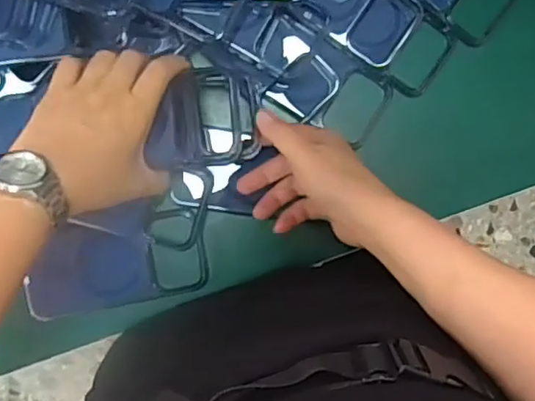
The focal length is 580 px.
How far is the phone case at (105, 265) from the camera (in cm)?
50.8
